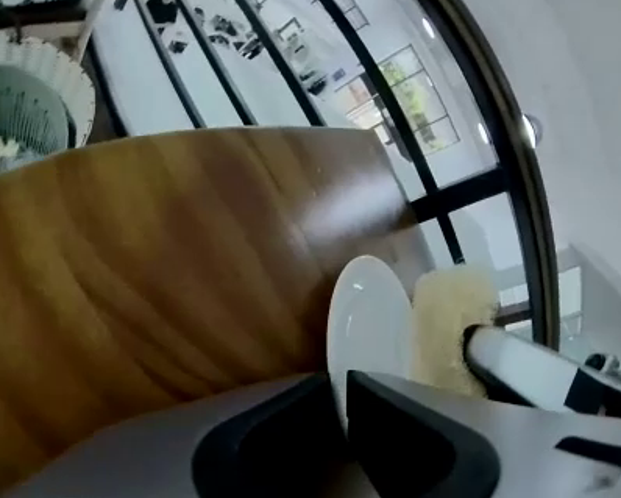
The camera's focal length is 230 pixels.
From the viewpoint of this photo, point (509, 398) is 7.3 cm away.
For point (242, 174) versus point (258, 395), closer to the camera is point (258, 395).
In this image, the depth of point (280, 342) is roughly 10.3 cm.
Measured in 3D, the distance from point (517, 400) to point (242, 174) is 17.0 cm.
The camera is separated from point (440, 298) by 11.3 cm.
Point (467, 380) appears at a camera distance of 8.8 cm.
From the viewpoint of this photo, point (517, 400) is 6.9 cm away.
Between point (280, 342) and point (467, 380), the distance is 9.1 cm.
